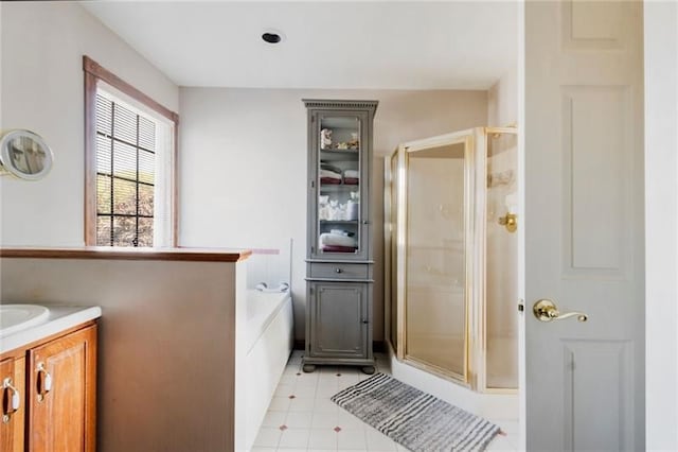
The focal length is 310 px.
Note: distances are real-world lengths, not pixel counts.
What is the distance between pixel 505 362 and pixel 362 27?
2409 mm

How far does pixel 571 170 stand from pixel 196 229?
9.27ft

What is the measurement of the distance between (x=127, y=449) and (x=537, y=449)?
1595 millimetres

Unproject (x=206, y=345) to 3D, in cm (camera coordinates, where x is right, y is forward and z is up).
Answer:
(-56, 131, -50)

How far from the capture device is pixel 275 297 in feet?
8.34

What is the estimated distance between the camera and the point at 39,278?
1.30m

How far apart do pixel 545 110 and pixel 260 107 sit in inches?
96.5

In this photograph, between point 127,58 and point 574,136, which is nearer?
point 574,136

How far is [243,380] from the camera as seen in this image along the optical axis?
4.68 feet

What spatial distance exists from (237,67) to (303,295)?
2039mm

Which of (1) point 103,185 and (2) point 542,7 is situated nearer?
(2) point 542,7

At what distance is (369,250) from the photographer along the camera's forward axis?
245cm

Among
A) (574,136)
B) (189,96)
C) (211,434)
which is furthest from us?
(189,96)

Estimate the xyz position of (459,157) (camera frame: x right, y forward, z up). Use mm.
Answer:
(856, 2205, 487)

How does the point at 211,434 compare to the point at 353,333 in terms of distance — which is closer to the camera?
the point at 211,434

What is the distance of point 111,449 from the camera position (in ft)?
4.32

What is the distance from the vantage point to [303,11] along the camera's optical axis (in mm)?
1867

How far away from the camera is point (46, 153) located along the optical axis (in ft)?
4.48

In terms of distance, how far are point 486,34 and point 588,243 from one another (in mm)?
1702

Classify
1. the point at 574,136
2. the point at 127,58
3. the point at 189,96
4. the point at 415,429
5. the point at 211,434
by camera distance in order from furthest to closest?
the point at 189,96
the point at 127,58
the point at 415,429
the point at 211,434
the point at 574,136

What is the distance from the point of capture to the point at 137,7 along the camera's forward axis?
6.10ft

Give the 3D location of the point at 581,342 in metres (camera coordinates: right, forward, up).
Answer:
(0.80, 1.02, -0.38)

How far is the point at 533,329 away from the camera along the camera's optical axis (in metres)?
1.03
